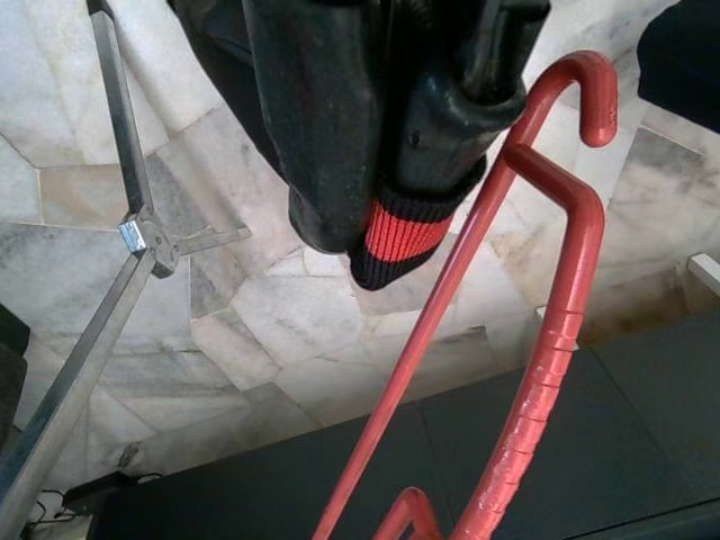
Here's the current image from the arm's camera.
Tell me the distance between point 12,322 and point 298,406.
A: 23 inches
B: 35 inches
C: 53 inches
D: 82 inches
Answer: A
Point 209,170 or point 690,461: which one is nearer the camera?
A: point 209,170
B: point 690,461
Answer: B
Going by depth from the camera, is point 35,122 the nearer one relative to point 298,406?
A: No
B: Yes
Answer: B
From this vantage point, how far off is point 12,322?
A: 21 inches
B: 34 inches
Answer: B
Find the distance between point 35,122 and point 690,461.
A: 44 inches
B: 447 inches
C: 206 inches
D: 95 inches
Answer: A
Compute the norm of the vector from point 28,279 to point 15,315.
A: 5 inches
B: 3 inches
Answer: B
Please tell me the depth of point 28,279 as seen from the camera.
A: 21 inches
B: 12 inches
C: 63 inches
D: 36 inches
Answer: D
